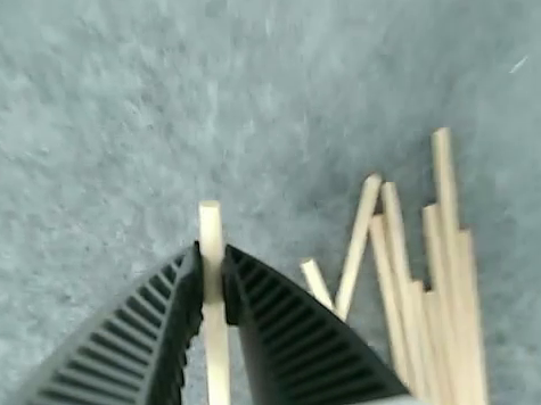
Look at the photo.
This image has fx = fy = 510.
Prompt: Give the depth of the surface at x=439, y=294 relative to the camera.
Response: Looks like 22.4 cm.

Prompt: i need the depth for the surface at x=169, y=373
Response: It's 9.5 cm away.

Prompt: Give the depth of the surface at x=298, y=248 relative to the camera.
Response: About 21.3 cm from the camera.

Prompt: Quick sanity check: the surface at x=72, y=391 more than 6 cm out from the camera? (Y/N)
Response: Y

